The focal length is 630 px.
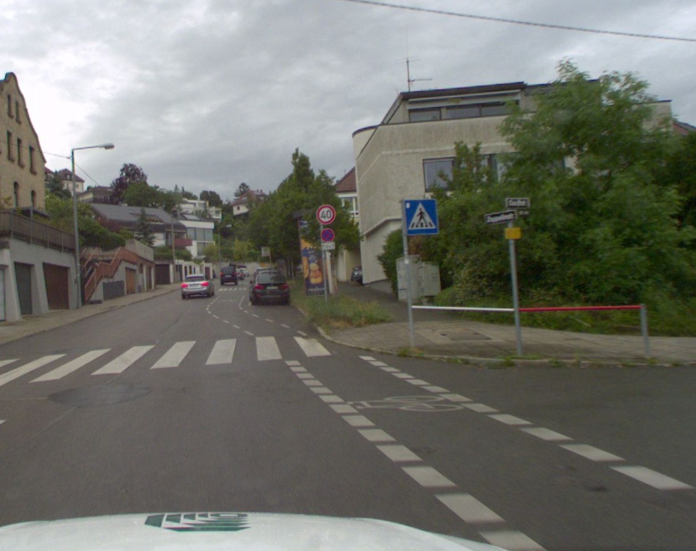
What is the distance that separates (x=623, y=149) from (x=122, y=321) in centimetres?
1654

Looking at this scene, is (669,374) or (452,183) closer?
(669,374)

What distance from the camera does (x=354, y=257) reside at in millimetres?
45387

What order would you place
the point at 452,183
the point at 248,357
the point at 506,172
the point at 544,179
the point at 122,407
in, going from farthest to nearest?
the point at 452,183 → the point at 506,172 → the point at 544,179 → the point at 248,357 → the point at 122,407

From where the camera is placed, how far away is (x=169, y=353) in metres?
13.1

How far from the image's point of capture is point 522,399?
28.4 ft

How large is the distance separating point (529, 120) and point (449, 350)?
28.0ft

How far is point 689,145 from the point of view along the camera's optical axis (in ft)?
74.5

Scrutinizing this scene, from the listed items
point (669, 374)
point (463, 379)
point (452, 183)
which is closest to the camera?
point (463, 379)

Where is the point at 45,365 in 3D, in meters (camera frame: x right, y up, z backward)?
(-6.36, -1.88, -12.14)

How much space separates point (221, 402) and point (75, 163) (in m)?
28.4

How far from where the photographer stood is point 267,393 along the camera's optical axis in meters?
8.78

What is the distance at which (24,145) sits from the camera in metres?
37.4

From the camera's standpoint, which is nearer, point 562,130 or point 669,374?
point 669,374

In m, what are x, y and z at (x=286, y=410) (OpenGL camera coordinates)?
(-0.80, -1.62, -7.69)

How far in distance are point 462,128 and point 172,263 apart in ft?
160

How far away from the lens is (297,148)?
3805cm

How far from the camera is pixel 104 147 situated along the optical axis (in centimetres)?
3220

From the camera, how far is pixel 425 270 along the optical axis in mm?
22695

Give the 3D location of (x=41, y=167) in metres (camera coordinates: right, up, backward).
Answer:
(-21.53, 7.60, -40.56)

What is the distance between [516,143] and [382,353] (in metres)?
8.37

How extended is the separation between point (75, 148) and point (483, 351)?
2666 cm

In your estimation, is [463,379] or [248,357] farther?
[248,357]
